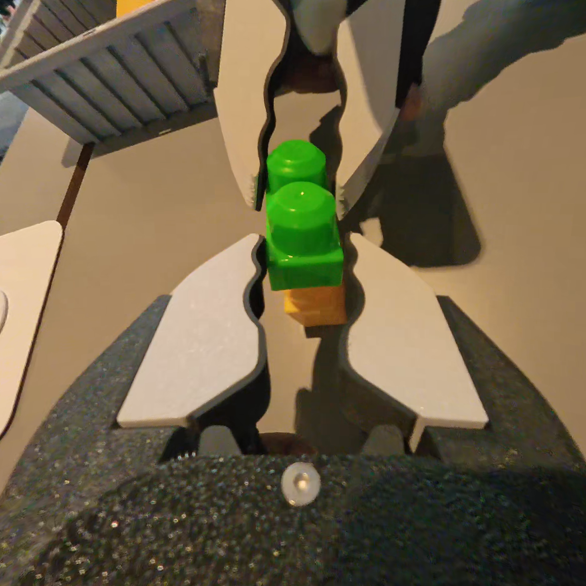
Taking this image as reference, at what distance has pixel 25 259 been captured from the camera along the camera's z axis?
355mm

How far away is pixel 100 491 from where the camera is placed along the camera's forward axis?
56mm

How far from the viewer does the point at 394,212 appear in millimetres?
231

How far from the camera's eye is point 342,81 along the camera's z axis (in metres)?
0.13

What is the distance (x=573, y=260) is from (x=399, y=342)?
0.583ft

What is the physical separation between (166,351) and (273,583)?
50mm

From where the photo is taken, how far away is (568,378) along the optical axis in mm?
168

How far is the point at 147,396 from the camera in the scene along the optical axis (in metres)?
0.07

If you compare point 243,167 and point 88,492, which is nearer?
point 88,492

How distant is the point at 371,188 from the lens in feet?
0.80

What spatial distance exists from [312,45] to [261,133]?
0.06 meters

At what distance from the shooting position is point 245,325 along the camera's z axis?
8.4cm

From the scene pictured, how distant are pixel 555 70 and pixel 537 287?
6.97 inches

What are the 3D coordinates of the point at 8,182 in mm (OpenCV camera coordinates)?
(-378, -151, 432)

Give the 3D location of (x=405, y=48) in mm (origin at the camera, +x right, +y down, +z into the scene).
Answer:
(46, -101, 122)

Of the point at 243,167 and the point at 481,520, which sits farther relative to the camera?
the point at 243,167

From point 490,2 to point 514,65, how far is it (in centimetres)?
8.5

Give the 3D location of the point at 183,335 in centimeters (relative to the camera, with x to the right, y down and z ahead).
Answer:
(-2.7, 1.0, 8.2)

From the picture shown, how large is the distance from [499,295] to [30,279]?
0.42m

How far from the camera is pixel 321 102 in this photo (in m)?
0.29
